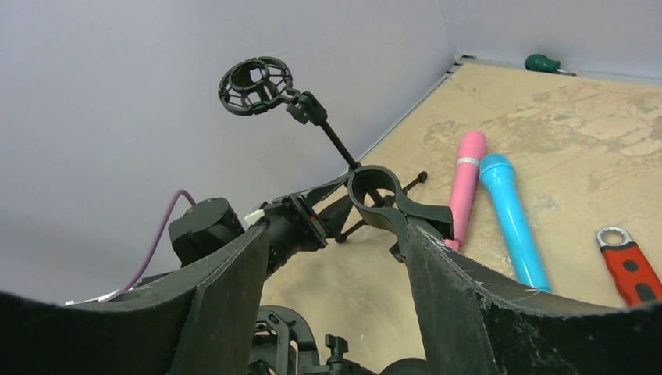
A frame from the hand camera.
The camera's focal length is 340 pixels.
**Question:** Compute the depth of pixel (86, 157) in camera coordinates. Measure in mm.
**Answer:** 532mm

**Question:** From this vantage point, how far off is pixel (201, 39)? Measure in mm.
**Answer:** 548mm

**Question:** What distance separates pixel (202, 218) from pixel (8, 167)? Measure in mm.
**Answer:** 374mm

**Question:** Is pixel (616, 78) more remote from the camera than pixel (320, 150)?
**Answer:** no

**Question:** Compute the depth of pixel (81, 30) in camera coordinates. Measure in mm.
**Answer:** 471mm

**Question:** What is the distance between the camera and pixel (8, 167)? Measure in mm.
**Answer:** 488mm

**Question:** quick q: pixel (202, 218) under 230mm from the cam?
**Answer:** no

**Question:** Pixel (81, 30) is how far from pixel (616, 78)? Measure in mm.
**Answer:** 811mm

